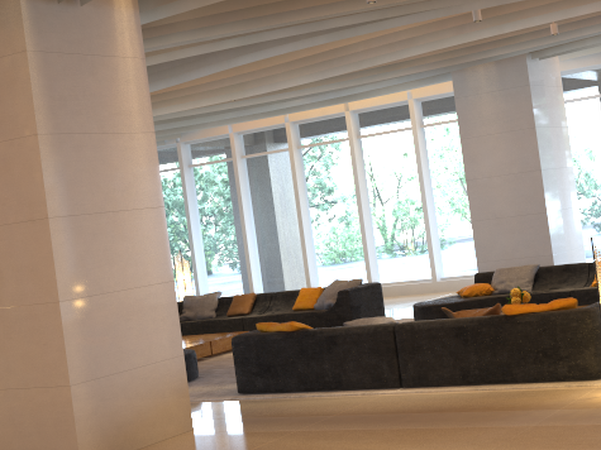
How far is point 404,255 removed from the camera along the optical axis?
2056 centimetres

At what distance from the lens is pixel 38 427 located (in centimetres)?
877

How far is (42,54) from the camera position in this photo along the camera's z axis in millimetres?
8650

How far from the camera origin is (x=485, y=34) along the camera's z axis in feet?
43.6

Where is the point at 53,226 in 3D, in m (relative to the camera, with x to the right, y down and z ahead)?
(-1.81, 0.01, 8.58)

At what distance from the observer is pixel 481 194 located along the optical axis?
54.5 feet

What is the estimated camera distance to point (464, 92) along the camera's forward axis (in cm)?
1662

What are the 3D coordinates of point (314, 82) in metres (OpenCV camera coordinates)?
(0.22, -2.16, 17.00)

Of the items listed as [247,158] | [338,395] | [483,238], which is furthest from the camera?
[247,158]

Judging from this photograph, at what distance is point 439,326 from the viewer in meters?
9.66

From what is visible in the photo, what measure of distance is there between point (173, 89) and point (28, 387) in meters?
8.55

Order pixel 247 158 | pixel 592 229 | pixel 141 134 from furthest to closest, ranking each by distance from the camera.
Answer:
pixel 247 158 > pixel 592 229 > pixel 141 134

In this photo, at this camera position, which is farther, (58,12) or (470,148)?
(470,148)

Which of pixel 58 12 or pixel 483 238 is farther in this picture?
pixel 483 238

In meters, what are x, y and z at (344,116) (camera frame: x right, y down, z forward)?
(0.84, -2.03, 21.07)

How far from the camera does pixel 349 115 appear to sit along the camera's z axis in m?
20.7

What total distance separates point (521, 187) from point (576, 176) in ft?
8.73

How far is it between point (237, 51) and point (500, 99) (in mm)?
4865

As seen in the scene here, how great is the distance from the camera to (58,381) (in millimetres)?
8611

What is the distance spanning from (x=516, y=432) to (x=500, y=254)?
9200 mm

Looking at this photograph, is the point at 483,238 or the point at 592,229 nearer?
the point at 483,238

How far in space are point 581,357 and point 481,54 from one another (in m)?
7.26

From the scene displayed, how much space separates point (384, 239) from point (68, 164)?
492 inches
